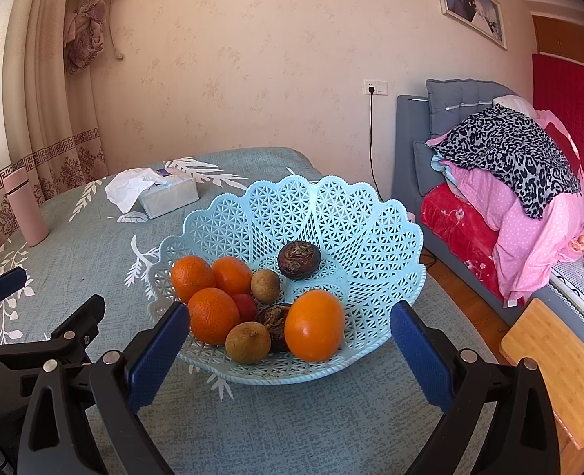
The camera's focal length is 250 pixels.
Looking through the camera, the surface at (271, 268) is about 9.6 inches away.
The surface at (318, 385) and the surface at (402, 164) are 62.4 inches apart.
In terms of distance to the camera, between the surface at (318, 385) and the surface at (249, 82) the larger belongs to the surface at (249, 82).
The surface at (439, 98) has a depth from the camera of 44.8 inches.
